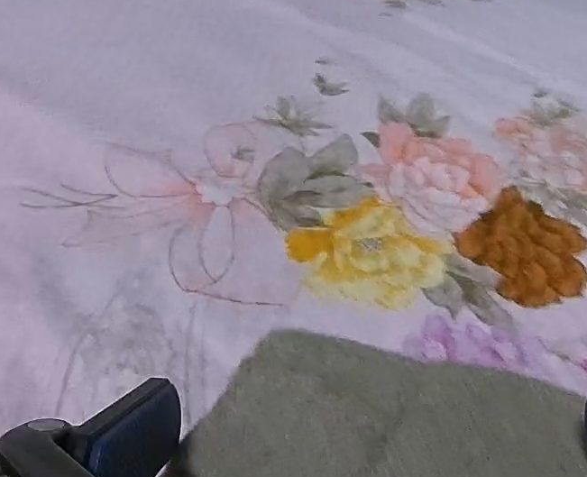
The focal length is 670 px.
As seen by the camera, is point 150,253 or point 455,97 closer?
point 150,253

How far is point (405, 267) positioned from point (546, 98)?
0.170m

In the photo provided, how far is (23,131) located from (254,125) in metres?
0.113

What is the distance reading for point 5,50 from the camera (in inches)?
14.37

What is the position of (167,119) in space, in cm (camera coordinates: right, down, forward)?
(-6.1, -5.6, 31.8)

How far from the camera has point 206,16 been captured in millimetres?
410

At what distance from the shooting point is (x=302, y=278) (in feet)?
0.798

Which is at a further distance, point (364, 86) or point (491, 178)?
point (364, 86)

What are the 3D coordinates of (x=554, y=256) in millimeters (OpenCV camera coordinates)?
(104, 7, 257)

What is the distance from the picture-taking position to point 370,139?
1.036 feet

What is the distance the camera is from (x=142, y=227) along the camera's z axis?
259 millimetres

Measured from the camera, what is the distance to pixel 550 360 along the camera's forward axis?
0.708ft

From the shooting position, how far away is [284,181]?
11.32 inches

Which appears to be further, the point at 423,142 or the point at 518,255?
the point at 423,142

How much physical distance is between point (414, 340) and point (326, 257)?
5.0cm

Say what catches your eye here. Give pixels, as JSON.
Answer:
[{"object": "flat grey fleece pants", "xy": [385, 460]}]

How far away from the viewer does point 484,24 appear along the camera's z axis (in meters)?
0.432

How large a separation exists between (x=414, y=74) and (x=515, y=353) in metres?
0.199
